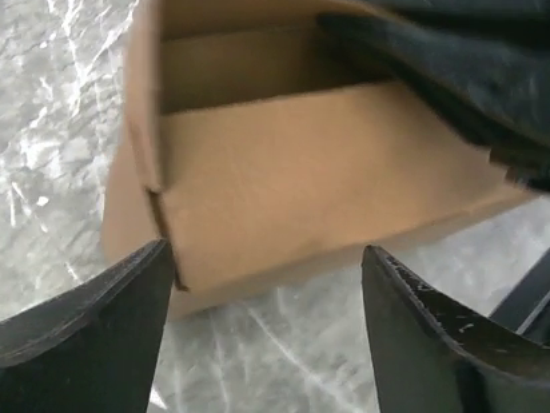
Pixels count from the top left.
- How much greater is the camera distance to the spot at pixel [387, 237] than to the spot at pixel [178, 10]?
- 4.3 centimetres
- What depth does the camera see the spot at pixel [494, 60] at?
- 13.5 centimetres
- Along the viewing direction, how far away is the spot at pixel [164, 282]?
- 13.9 centimetres
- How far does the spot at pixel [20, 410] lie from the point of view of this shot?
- 6.7 centimetres
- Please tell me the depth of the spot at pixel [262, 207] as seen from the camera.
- 17.7 centimetres
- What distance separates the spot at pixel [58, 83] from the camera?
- 37.1 centimetres
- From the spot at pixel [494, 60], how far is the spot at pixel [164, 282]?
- 10.5 centimetres
